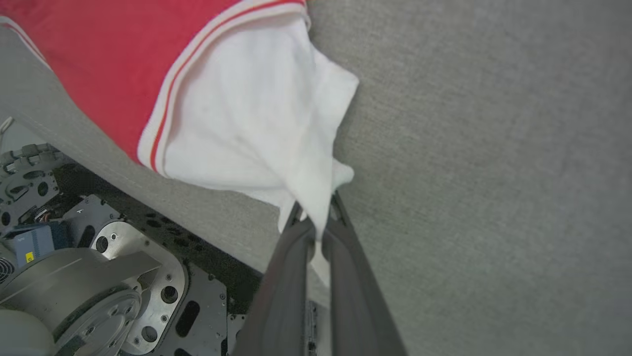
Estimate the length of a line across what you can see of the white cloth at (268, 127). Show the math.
Real size ≈ 8.9 cm
Opposite edges: (238, 191), (310, 41)
Size in pixels = √((310 - 238)² + (191 - 41)²) = 166 px
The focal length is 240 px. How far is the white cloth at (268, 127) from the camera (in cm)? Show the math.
Distance = focal length · real size / size in pixels = 240 · 8.9 / 166 = 12.9 cm
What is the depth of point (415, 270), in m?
0.130
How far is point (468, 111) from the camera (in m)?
0.120
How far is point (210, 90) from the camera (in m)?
0.128
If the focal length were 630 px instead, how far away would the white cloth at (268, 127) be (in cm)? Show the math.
Distance = focal length · real size / size in pixels = 630 · 8.9 / 166 = 33.8 cm
